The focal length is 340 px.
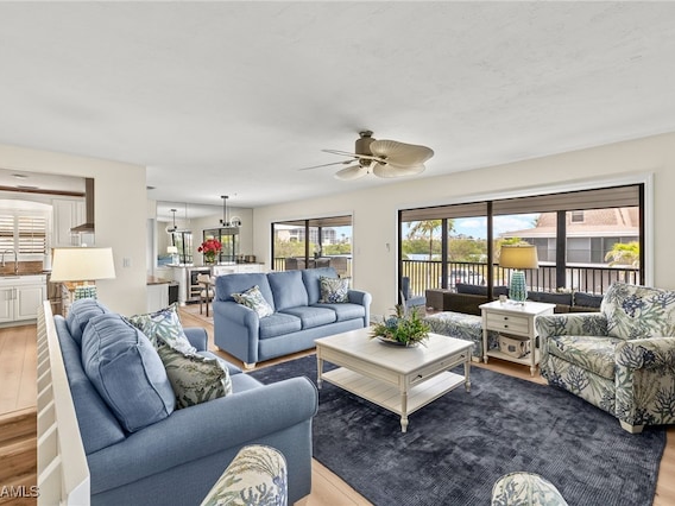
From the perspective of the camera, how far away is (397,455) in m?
2.10

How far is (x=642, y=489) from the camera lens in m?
1.80

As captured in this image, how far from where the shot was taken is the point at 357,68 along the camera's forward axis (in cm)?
200

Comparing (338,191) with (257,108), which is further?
(338,191)

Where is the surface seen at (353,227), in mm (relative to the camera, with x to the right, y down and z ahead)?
(297, -474, 6238)

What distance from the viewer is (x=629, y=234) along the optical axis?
376 cm

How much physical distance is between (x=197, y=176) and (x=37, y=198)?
2.76m

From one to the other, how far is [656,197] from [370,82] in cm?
308

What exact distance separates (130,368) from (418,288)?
516 cm

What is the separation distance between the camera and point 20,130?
2.99m

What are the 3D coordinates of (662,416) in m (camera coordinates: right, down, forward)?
(2.26, 1.13, 2.34)

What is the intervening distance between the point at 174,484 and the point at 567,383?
120 inches

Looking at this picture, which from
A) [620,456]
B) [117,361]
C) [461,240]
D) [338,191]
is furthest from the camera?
[338,191]

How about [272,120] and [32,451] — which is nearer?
[32,451]

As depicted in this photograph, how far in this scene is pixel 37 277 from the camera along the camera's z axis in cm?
482

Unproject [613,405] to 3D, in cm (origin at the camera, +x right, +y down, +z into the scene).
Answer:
(202, 112, 247)

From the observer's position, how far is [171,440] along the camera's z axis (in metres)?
1.28

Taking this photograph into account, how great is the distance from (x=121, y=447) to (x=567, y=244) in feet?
15.8

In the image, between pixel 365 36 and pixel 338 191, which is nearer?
pixel 365 36

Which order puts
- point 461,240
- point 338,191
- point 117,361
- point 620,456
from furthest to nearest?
point 338,191, point 461,240, point 620,456, point 117,361

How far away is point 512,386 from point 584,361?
650 millimetres

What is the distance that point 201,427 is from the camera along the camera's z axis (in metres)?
1.35

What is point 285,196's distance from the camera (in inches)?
273
